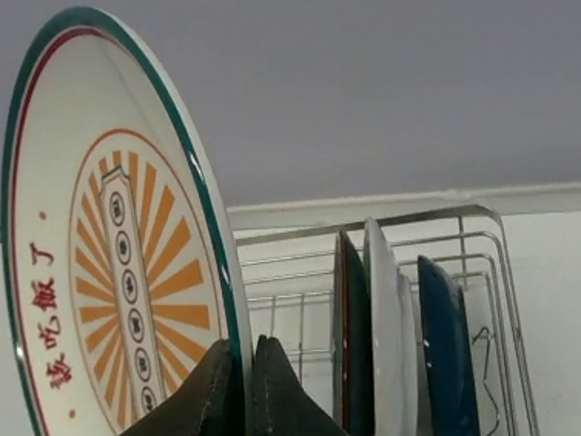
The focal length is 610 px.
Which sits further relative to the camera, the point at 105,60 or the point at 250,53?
the point at 250,53

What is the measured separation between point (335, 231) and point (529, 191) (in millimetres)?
202

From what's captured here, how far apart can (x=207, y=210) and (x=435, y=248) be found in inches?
20.30

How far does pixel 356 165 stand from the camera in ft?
2.132

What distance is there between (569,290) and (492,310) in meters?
0.070

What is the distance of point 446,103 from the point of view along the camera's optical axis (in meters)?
0.564

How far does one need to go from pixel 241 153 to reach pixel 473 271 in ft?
0.873

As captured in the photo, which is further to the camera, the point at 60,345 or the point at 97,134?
the point at 60,345

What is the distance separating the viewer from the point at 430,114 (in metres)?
0.577

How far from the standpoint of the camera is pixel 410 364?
1.258 ft

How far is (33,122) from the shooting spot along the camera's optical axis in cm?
22.2

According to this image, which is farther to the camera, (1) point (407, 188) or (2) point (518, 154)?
(1) point (407, 188)

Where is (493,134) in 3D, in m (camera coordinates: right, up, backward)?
(0.191, 0.078, -0.589)

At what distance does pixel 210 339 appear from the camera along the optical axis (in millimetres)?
166

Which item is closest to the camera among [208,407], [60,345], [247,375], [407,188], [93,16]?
[208,407]

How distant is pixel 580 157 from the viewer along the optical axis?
1.973 feet

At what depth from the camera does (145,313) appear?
0.196 meters

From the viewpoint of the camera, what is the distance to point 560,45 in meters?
0.500

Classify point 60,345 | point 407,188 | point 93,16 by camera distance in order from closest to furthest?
point 93,16
point 60,345
point 407,188

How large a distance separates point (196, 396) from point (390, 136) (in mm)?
530

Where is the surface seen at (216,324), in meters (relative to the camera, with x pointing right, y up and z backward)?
(-0.020, -0.029, -0.163)

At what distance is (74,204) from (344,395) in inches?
8.31

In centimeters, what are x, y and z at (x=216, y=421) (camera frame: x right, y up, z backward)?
(-1.1, -3.1, -9.2)
